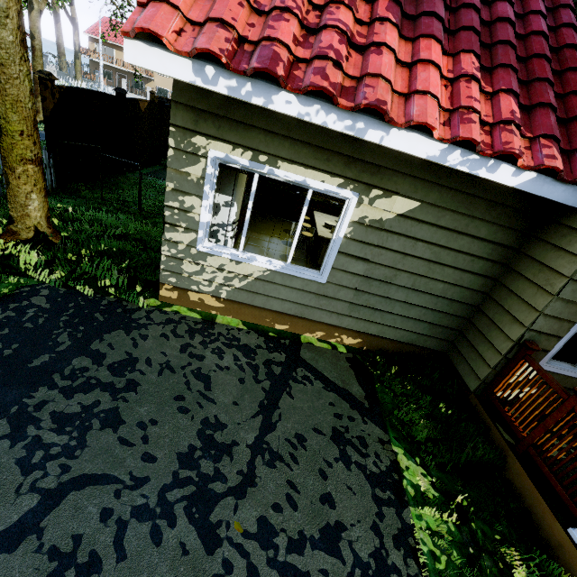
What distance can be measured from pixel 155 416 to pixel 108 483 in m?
0.68

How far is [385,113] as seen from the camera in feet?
9.51

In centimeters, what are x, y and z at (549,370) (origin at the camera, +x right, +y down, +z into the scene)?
(365, 114, 404)

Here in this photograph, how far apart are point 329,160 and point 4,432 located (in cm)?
435

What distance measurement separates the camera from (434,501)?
3125 mm

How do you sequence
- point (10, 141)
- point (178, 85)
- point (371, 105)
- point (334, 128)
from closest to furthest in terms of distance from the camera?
point (371, 105) < point (334, 128) < point (178, 85) < point (10, 141)

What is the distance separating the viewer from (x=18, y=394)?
9.48ft

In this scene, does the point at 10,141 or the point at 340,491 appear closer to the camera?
the point at 340,491

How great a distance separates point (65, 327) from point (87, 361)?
0.70 meters

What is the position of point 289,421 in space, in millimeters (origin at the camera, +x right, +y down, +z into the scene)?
(16, 1596, 3463)

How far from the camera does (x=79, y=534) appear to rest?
2.18 meters

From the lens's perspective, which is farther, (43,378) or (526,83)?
(526,83)

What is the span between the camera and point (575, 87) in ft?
11.6

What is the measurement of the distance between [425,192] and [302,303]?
235 cm

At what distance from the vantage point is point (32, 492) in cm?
230

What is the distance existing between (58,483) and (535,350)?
17.4 feet

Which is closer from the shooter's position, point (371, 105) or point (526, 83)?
point (371, 105)

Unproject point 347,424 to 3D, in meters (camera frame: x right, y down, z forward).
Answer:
(0.75, 1.72, 3.65)

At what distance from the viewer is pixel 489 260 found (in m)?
4.24

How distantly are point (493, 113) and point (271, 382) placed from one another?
4166mm

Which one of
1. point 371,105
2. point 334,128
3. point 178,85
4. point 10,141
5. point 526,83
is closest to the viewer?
point 371,105

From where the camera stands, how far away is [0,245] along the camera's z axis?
4.59 meters

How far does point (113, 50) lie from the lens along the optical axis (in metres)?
49.2
